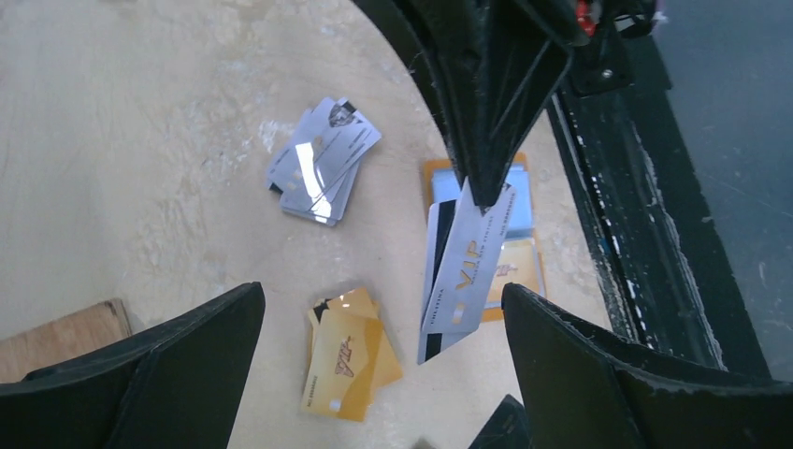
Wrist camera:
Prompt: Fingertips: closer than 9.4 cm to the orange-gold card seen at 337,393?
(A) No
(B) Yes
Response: (A)

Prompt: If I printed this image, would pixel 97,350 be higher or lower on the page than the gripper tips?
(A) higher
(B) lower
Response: (B)

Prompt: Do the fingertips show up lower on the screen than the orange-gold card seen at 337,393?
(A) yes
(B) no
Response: (B)

